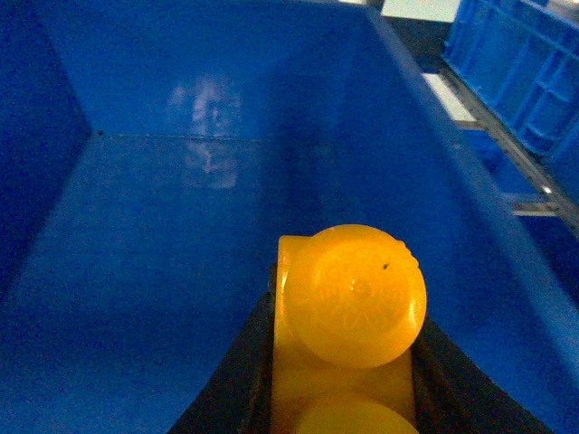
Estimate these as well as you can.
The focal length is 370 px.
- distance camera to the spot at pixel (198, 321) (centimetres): 30.7
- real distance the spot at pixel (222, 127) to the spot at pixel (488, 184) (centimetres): 34.8
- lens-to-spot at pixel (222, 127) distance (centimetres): 46.2
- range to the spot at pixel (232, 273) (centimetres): 34.4
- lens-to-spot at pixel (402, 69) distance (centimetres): 28.6
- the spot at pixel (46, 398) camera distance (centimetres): 25.6
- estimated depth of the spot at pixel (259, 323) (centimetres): 7.9
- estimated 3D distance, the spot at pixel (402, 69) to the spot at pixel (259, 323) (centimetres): 26.8
